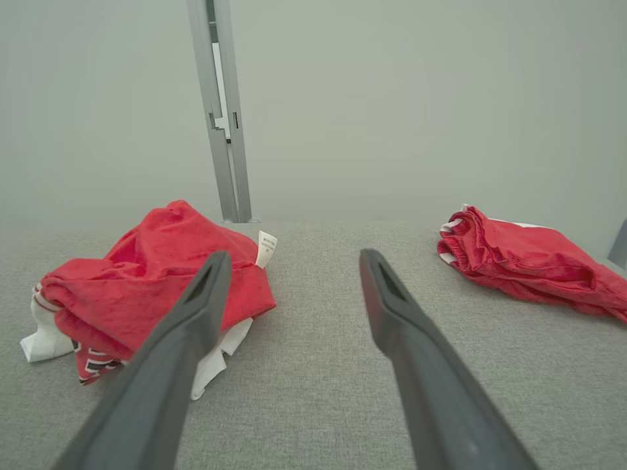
> Of the surface at (199,123) and the surface at (317,435), which sits deeper in the scene?
The surface at (199,123).
> what is distance of the surface at (614,27) to the camera
I need it in centimeters.
About 64.0 cm.
> i need the depth for the surface at (247,450)
I need it in centimeters.
About 19.8 cm.
> which one is more distant the surface at (296,54) or the surface at (605,212)
The surface at (605,212).
> Tell me the distance from the camera to the surface at (221,134). I need it in centimeters.
About 72.6 cm.
> Estimate how far the surface at (605,212) lies from the surface at (247,450) in the physical scene. I need it in centimeters.
About 98.3 cm.
